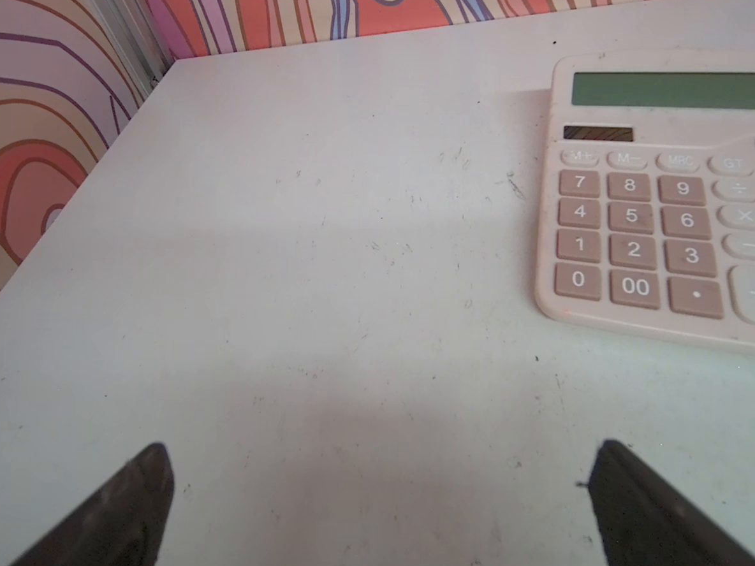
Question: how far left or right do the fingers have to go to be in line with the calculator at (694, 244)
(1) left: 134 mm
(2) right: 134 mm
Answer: 2

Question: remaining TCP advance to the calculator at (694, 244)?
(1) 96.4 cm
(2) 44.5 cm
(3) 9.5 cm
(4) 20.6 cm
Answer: 3

